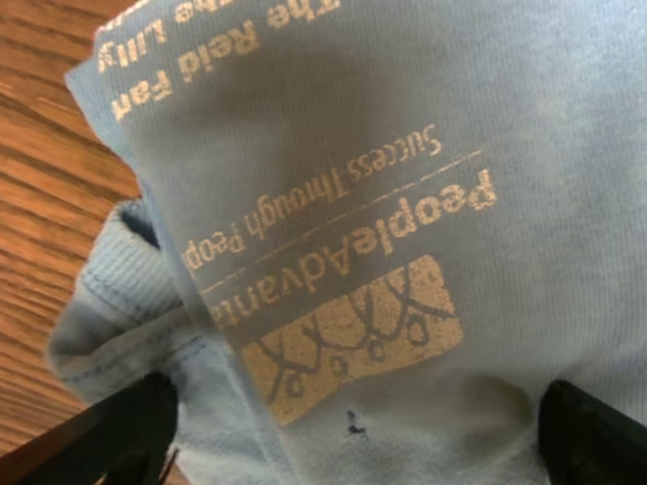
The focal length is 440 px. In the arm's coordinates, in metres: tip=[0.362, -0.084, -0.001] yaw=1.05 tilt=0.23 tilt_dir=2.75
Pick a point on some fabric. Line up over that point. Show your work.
Fabric: at (460, 213)
Going straight down, the gripper lands at: (358, 384)
Error right in the picture ≈ 0.021 m
Error up in the picture ≈ 0.040 m
Picture right, in the arm's axes = (cos(yaw), sin(yaw)) = (cos(1.05), sin(1.05)) = (0.498, 0.867)
Picture up, in the arm's axes = (-sin(yaw), cos(yaw)) = (-0.867, 0.498)
Move = error right * picture right + error up * picture up = 0.021 * (0.498, 0.867) + 0.040 * (-0.867, 0.498) = (-0.024, 0.038) m
Target = tip + move = (0.362, -0.084) + (-0.024, 0.038) = (0.338, -0.046) m
Distance to move = sqrt((-0.024)^2 + 0.038^2) = 0.045 m
Lined up already (within 0.02 m)? 0.045 >= 0.02, so no
